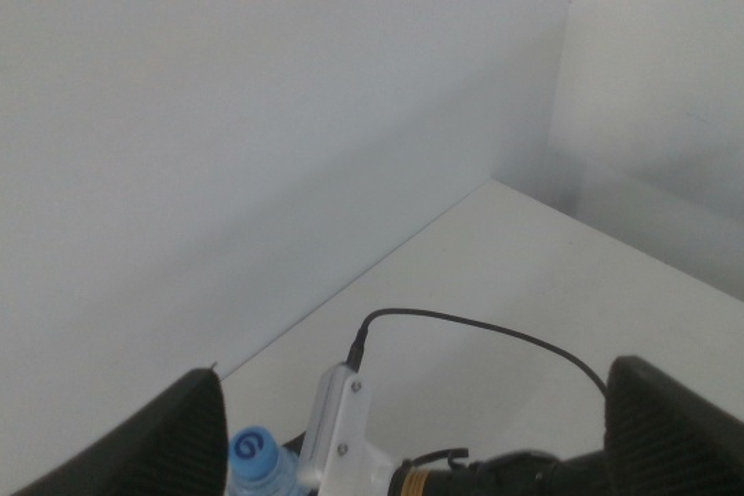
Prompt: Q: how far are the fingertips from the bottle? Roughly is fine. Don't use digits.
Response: Three hundred twenty-three millimetres.

